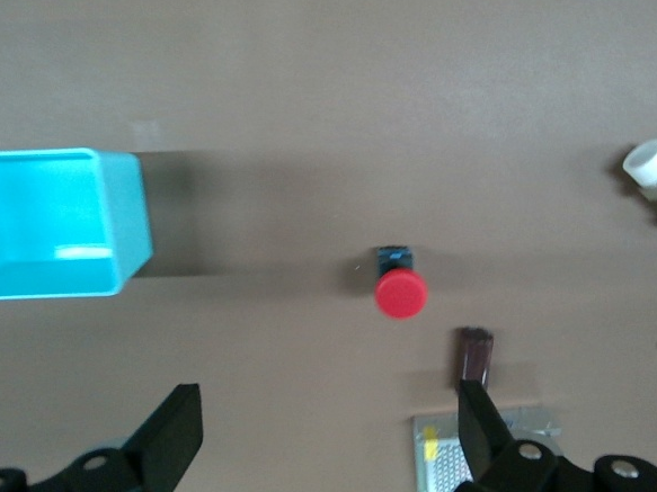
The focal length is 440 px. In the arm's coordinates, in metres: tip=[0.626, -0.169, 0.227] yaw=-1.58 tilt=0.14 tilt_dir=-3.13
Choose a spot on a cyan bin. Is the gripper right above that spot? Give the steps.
Cyan bin: pixel (67, 223)
Spot straight below the gripper: (347, 237)
Gap right in the image: about -0.247 m
Gap up in the image: about 0.018 m
Image right, in the arm's axes = (cos(yaw), sin(yaw)) = (cos(-1.58), sin(-1.58)) = (-0.009, -1.000)
Image up, in the arm's axes = (-sin(yaw), cos(yaw)) = (1.000, -0.009)
Move = gap right * image right + gap up * image up = -0.247 * (-0.009, -1.000) + 0.018 * (1.000, -0.009) = (0.020, 0.247) m
New position = tip + move = (0.626, -0.169) + (0.020, 0.247) = (0.646, 0.078) m
Distance to move = sqrt(0.020^2 + 0.247^2) = 0.248 m
Lined up (within 0.02 m)? 0.248 >= 0.02, so no
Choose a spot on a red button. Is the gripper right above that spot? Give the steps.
Red button: pixel (400, 293)
Spot straight below the gripper: (347, 237)
Gap right in the image: about 0.040 m
Gap up in the image: about -0.024 m
Image right, in the arm's axes = (cos(yaw), sin(yaw)) = (cos(-1.58), sin(-1.58)) = (-0.009, -1.000)
Image up, in the arm's axes = (-sin(yaw), cos(yaw)) = (1.000, -0.009)
Move = gap right * image right + gap up * image up = 0.040 * (-0.009, -1.000) + (-0.024) * (1.000, -0.009) = (-0.024, -0.040) m
New position = tip + move = (0.626, -0.169) + (-0.024, -0.040) = (0.602, -0.209) m
Distance to move = sqrt((-0.024)^2 + (-0.040)^2) = 0.047 m
Lined up (within 0.02 m)? 0.047 >= 0.02, so no
